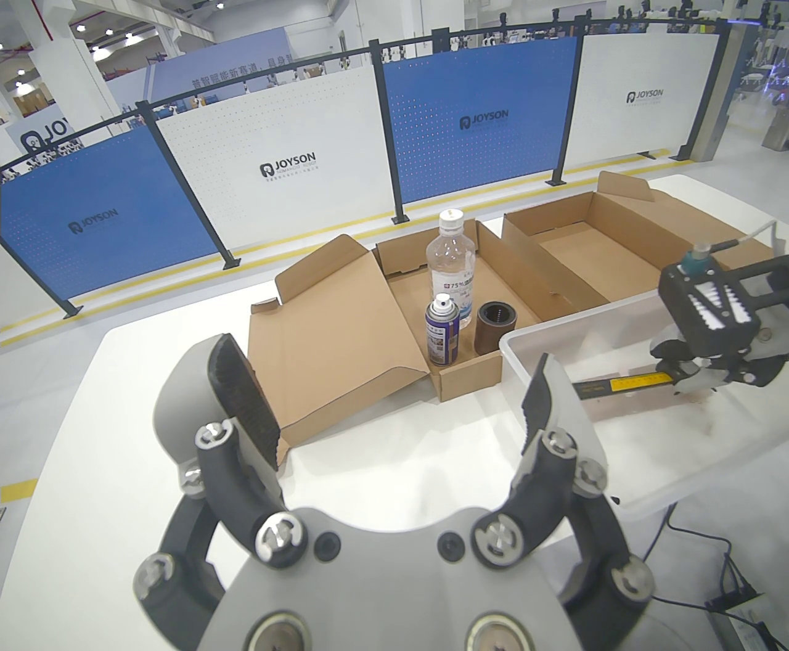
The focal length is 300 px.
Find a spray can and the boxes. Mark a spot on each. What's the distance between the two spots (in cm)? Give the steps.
Spray can: pixel (442, 331), depth ≈ 38.3 cm
Boxes: pixel (334, 333), depth ≈ 46.6 cm
Offset in the image plane ≈ 15.5 cm
Depth offset = 46.6 − 38.3 = 8.3 cm
Distance = √(offset in the image plane² + depth offset²) = √(15.5² + 8.3²) = 17.6 cm
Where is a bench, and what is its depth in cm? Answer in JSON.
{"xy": [124, 431], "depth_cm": 44.0}
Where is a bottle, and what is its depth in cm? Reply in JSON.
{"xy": [452, 258], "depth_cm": 38.1}
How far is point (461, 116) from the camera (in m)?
2.128
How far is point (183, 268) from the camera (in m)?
2.511
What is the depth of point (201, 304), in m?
0.640
